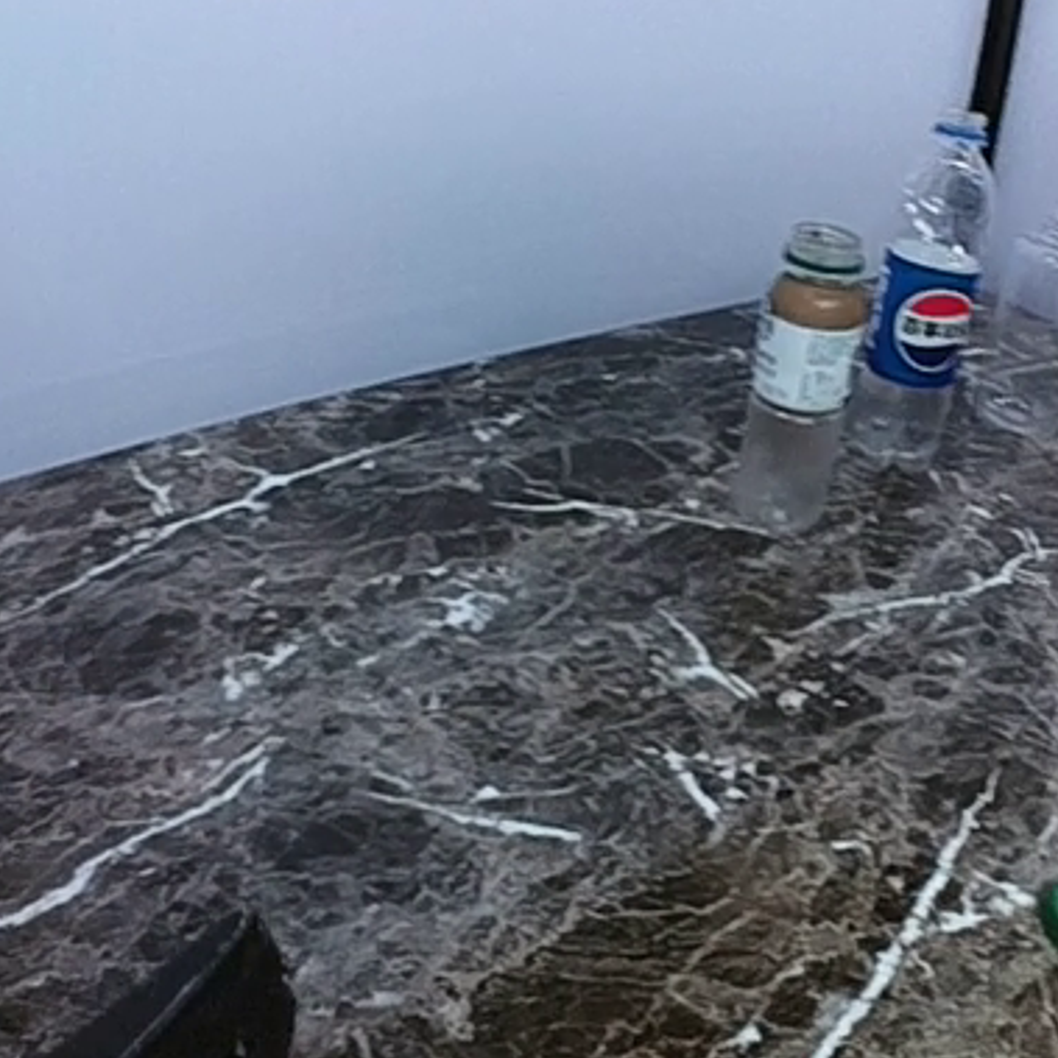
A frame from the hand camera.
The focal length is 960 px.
Ignoring the half of the frame that the Pepsi bottle seen at column 917, row 347 is in, which half remains to look at, left or right?
=> left
To look directly at the Pepsi bottle seen at column 917, row 347, should a person sharing the camera's viewpoint turn left or right?
=> right
